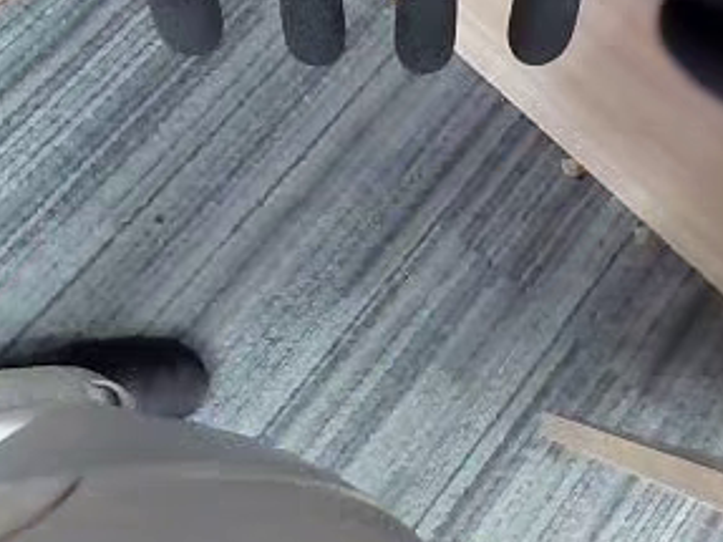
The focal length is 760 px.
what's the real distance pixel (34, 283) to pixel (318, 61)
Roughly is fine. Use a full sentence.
Going straight from pixel (34, 283) to pixel (318, 61) covers 45 cm.
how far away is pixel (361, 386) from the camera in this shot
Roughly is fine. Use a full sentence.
Pixel (361, 386) lies at roughly 62 cm from the camera.
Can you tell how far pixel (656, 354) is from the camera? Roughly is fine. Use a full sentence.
Measured from the camera, pixel (656, 354) is 66 cm away.
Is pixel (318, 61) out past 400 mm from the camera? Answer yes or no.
no
